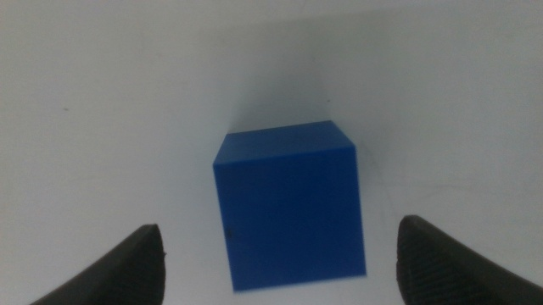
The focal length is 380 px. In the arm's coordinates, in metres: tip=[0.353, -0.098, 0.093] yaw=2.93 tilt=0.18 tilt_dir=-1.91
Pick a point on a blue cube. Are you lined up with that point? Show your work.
Blue cube: at (290, 203)
Spot straight below the gripper: (284, 223)
Offset right in the picture ≈ 0.002 m
Offset up in the picture ≈ 0.008 m
Picture right, in the arm's axes = (cos(yaw), sin(yaw)) = (cos(2.93), sin(2.93)) = (-0.978, 0.210)
Picture up, in the arm's axes = (-sin(yaw), cos(yaw)) = (-0.210, -0.978)
Move = offset right · picture right + offset up · picture up = 0.002 · (-0.978, 0.210) + 0.008 · (-0.210, -0.978) = (-0.004, -0.007) m
New position = tip + move = (0.353, -0.098) + (-0.004, -0.007) = (0.349, -0.105) m
Distance to move = √((-0.004)² + (-0.007)²) = 0.008 m
Lined up (within 0.02 m)? 0.008 < 0.02, so yes
